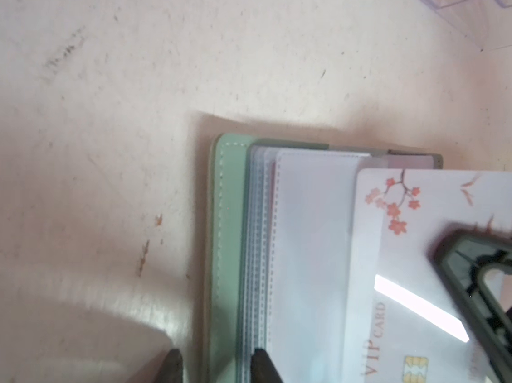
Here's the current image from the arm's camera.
### Would a hand coming straight in from the right edge of the frame pass the card at (410,267)'s horizontal position before reaching the sleeve at (311,258)'s?
yes

### To centre the card at (410,267) in the next shot, should the wrist yaw left or right?
right

